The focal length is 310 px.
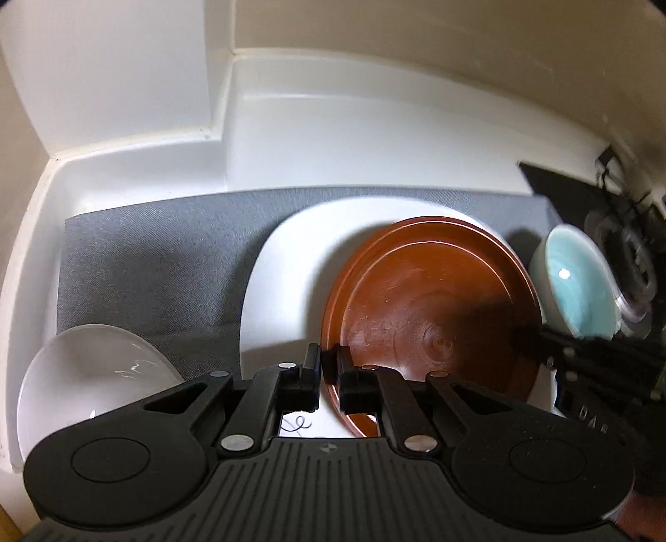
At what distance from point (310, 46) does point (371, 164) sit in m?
0.157

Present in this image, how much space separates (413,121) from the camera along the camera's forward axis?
0.984ft

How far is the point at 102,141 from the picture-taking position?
16.8cm

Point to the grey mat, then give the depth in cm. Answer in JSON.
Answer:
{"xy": [158, 259], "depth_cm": 18.1}

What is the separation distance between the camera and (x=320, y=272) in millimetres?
151

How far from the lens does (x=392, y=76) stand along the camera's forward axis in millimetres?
301

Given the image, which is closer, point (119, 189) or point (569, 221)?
point (119, 189)

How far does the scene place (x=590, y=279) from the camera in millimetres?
225

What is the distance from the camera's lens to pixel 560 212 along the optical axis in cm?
28.2

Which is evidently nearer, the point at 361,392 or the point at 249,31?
the point at 361,392

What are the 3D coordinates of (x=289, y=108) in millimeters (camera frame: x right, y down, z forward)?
(-41, -173, 280)

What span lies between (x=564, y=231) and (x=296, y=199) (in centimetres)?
22.2

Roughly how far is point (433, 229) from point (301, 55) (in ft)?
0.823

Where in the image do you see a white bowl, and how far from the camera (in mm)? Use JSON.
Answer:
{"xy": [91, 375], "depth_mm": 143}

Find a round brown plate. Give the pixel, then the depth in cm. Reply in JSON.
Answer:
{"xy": [433, 308], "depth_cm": 16.3}

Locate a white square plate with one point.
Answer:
(287, 284)

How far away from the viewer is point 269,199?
0.699 feet

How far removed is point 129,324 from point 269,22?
0.981ft

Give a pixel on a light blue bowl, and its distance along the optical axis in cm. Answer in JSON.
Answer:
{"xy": [578, 284], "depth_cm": 22.9}

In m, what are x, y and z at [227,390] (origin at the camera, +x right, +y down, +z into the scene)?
(-0.032, 0.034, 0.090)

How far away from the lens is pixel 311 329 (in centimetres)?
14.5

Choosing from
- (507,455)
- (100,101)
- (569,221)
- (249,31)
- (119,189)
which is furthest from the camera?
(569,221)
